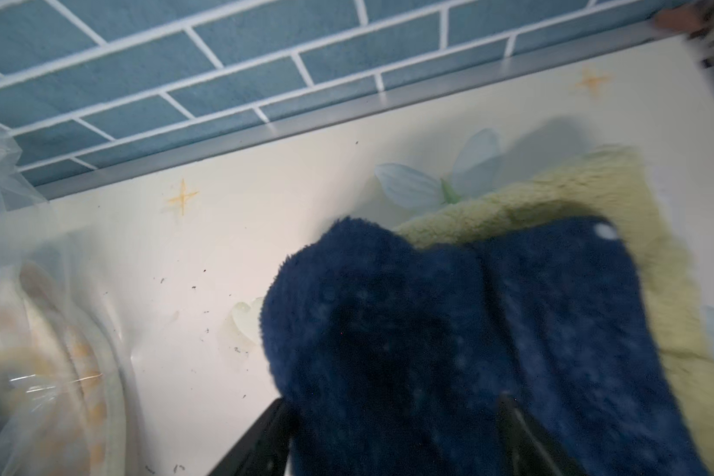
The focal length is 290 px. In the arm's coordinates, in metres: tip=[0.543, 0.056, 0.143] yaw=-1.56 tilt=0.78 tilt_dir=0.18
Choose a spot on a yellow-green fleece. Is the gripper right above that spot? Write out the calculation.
Yellow-green fleece: at (551, 191)
Going straight down, the gripper lands at: (412, 368)
Offset right in the image ~ 0.093 m
Offset up in the image ~ 0.102 m
Image right, in the arm's axes = (cos(yaw), sin(yaw)) = (cos(-1.56), sin(-1.56)) = (0.011, -1.000)
Image up, in the arm's axes = (-sin(yaw), cos(yaw)) = (1.000, 0.011)
Move = offset right * image right + offset up * image up = 0.093 * (0.011, -1.000) + 0.102 * (1.000, 0.011) = (0.103, -0.092) m
Target = tip + move = (0.543, 0.056) + (0.103, -0.092) = (0.646, -0.036) m
Length of the move = sqrt(0.103**2 + (-0.092)**2) = 0.138 m
Lined up (within 0.02 m)? 0.138 >= 0.02, so no
